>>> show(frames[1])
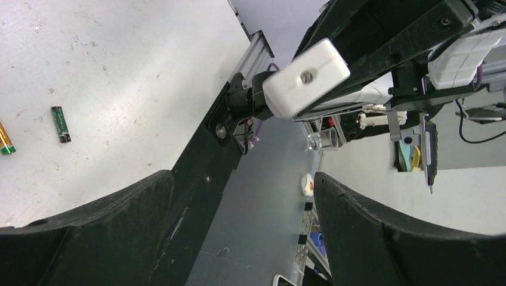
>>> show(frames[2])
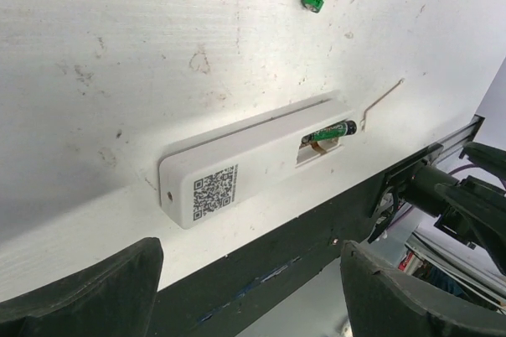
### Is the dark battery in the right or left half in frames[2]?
Right.

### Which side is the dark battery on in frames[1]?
Left.

